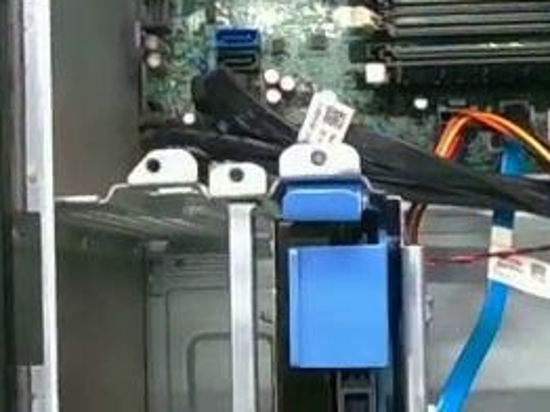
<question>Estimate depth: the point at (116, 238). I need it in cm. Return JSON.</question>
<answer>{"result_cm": 29.6}</answer>
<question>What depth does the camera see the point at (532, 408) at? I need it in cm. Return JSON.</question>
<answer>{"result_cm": 32.3}</answer>
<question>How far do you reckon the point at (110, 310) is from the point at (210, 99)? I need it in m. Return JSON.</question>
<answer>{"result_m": 0.078}</answer>
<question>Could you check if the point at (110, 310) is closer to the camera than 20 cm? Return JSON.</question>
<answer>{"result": false}</answer>
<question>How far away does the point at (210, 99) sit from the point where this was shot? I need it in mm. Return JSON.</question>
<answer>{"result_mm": 284}</answer>
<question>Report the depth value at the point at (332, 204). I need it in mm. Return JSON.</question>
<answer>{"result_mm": 177}</answer>
